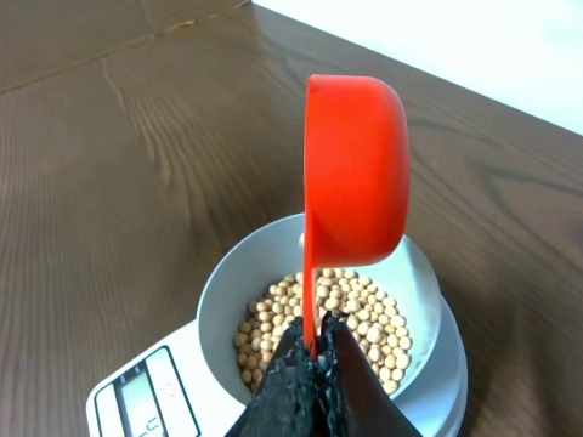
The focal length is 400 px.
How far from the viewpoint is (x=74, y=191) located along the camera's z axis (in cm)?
46.2

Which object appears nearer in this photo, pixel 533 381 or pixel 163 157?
pixel 533 381

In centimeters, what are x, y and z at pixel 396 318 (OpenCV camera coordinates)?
(5.9, 5.6, 21.8)

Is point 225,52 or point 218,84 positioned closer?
point 218,84

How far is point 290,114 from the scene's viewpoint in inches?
19.32

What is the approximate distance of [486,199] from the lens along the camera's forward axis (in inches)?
12.98

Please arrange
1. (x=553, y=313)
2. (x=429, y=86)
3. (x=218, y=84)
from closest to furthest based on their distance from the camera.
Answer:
1. (x=553, y=313)
2. (x=429, y=86)
3. (x=218, y=84)

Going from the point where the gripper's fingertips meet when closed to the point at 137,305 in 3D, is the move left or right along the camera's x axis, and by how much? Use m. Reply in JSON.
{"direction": "left", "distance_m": 0.127}

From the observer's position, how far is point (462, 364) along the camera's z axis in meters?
0.21

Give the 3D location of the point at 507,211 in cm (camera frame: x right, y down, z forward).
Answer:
(17.7, -0.6, 31.6)

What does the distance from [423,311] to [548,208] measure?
0.20 m

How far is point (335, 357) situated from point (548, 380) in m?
0.22

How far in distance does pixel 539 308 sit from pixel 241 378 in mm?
198

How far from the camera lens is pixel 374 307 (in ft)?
0.74

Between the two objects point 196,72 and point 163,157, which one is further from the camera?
point 196,72

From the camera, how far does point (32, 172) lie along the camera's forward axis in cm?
51.2

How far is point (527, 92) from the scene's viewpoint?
1.280 ft

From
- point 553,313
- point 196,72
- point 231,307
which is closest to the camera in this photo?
point 231,307

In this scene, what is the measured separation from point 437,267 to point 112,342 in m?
0.25

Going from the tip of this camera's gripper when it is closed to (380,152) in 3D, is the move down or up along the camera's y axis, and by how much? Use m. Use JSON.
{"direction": "up", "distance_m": 0.051}

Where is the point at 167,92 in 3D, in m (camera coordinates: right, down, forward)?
(-0.190, -0.193, 0.608)

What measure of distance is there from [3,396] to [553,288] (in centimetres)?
39.5

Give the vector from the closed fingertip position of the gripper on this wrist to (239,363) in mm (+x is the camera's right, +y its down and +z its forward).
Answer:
(-30, 42, 113)

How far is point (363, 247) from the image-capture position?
0.341ft

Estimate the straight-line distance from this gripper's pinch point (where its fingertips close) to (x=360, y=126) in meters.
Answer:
0.06

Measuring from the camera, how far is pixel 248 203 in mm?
387

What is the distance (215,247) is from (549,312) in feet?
0.85
